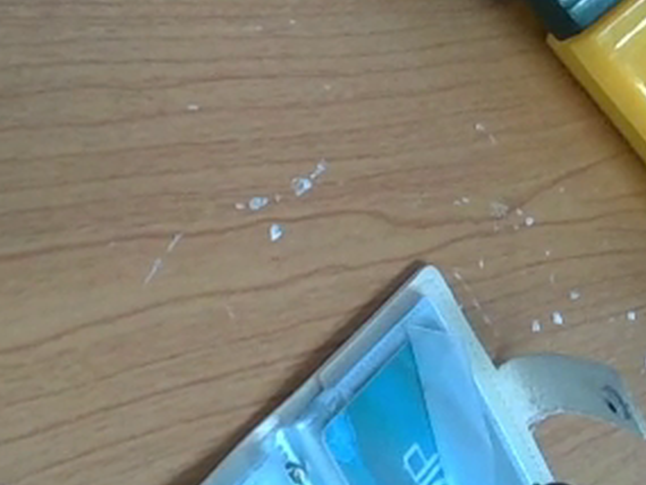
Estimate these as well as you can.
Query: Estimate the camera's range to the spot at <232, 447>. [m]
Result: 0.212 m
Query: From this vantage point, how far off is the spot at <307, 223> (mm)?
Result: 240 mm
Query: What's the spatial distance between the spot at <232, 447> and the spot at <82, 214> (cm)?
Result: 6.6 cm
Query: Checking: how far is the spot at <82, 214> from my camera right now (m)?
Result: 0.197 m
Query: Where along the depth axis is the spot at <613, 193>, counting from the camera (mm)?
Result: 343 mm
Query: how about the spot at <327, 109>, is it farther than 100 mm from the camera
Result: Yep
